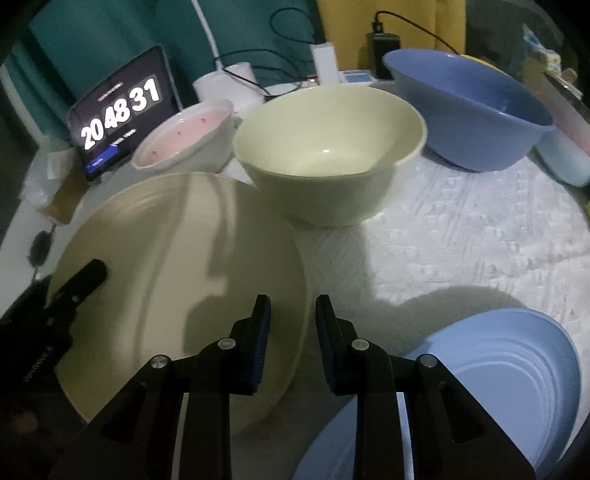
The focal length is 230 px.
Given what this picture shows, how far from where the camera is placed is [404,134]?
0.13 meters

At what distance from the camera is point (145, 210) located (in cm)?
16.5

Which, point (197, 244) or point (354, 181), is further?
point (197, 244)

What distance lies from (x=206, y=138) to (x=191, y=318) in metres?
0.14

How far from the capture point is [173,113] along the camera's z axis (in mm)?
288

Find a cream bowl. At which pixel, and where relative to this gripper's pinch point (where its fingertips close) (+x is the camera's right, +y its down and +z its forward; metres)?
[328,155], offset (0.031, -0.112, 0.059)

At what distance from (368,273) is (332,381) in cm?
8.1

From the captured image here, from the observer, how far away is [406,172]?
10.1 centimetres

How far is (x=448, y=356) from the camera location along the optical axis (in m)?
0.08

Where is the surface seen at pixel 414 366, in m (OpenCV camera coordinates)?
(0.044, 0.045, 0.065)

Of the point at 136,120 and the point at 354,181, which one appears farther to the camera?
the point at 136,120

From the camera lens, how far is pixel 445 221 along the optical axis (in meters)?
0.14

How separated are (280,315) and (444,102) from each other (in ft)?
0.54

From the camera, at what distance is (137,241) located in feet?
0.53

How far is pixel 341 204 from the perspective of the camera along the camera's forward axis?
11.1cm

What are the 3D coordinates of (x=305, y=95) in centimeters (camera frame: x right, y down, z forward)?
(1.1, -11.5, 15.4)

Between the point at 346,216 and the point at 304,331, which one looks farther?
the point at 346,216

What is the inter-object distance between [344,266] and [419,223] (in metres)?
0.06

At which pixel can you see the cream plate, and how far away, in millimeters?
(177, 281), 152 millimeters
